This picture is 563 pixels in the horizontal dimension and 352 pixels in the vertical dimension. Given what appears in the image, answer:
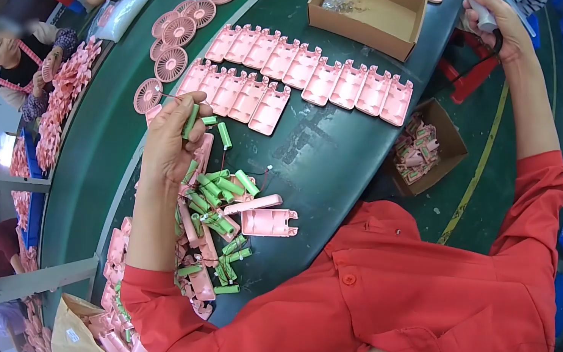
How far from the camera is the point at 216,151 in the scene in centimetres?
41.4

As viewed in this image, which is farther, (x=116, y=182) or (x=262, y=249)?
(x=116, y=182)

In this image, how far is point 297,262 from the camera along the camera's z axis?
384 mm

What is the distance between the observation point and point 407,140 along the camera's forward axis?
0.97 m

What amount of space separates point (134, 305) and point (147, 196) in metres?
0.16

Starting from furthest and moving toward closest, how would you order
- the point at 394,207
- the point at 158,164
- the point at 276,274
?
the point at 394,207
the point at 276,274
the point at 158,164

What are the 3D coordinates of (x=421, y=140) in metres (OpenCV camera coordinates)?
(0.676, -0.180, 0.978)

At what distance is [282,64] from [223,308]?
0.48m

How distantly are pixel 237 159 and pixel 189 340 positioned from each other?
11.83 inches

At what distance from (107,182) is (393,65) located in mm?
707

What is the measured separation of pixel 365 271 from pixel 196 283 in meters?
0.32

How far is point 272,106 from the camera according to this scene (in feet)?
1.31

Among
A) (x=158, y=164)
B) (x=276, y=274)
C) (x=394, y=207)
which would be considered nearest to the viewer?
(x=158, y=164)

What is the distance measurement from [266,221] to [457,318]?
0.32 meters

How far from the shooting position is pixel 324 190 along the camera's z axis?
0.38 m

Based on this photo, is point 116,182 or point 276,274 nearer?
point 276,274

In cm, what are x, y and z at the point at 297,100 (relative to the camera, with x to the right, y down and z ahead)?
(2.8, -13.3, 40.0)

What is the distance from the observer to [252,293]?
0.39m

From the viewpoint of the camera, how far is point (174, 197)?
28.3 cm

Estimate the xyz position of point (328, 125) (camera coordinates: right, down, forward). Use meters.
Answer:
(0.080, -0.088, 0.392)

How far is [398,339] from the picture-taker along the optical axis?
5.65 inches

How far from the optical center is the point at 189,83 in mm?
435

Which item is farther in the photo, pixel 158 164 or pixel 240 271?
pixel 240 271
